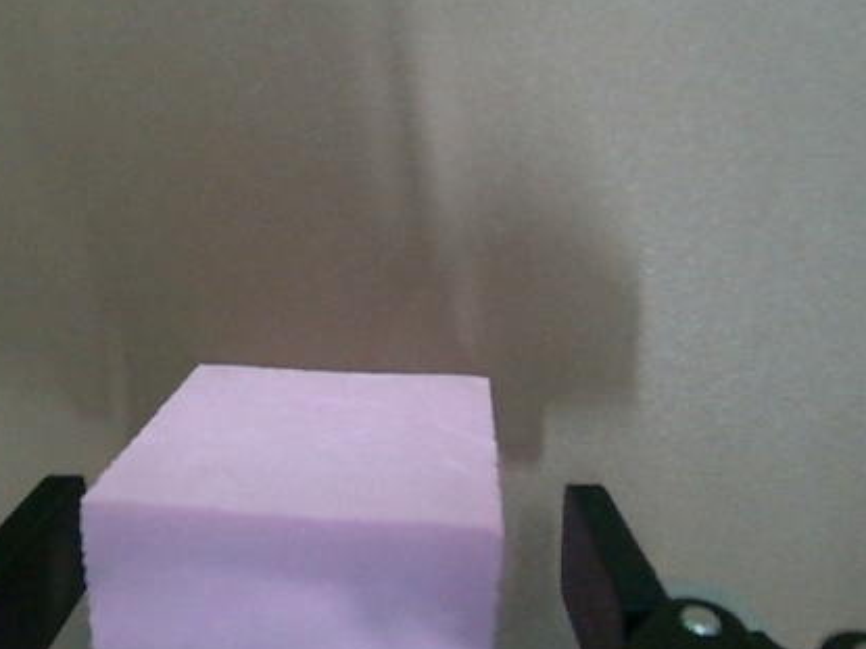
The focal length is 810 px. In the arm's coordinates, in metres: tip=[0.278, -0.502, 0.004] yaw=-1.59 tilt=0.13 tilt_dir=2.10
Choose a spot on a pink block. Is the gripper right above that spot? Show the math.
Pink block: at (295, 533)
Going straight down, the gripper lands at: (327, 525)
Offset right in the picture ≈ 0.004 m
Offset up in the picture ≈ 0.025 m
Picture right, in the arm's axes = (cos(yaw), sin(yaw)) = (cos(-1.59), sin(-1.59)) = (-0.019, -1.000)
Picture up, in the arm's axes = (-sin(yaw), cos(yaw)) = (1.000, -0.019)
Move = offset right × picture right + offset up × picture up = 0.004 × (-0.019, -1.000) + 0.025 × (1.000, -0.019) = (0.025, -0.004) m
Goal = tip + move = (0.278, -0.502) + (0.025, -0.004) = (0.303, -0.506) m
Length of the move = √(0.025² + (-0.004)²) = 0.025 m
Lined up (within 0.02 m)? 0.025 ≥ 0.02, so no
